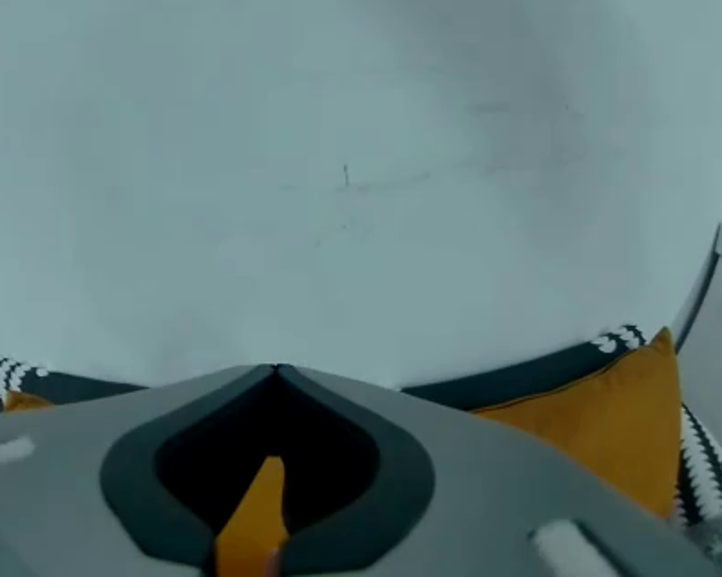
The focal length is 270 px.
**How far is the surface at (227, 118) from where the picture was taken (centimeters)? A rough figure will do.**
approximately 20 centimeters

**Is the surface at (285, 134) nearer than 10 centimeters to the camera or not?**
nope

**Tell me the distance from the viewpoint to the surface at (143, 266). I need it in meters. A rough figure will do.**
approximately 0.25 meters

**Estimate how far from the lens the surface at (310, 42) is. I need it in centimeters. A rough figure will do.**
approximately 18 centimeters

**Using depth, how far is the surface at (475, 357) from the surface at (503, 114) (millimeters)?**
approximately 310 millimeters

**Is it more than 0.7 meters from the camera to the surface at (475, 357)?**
nope

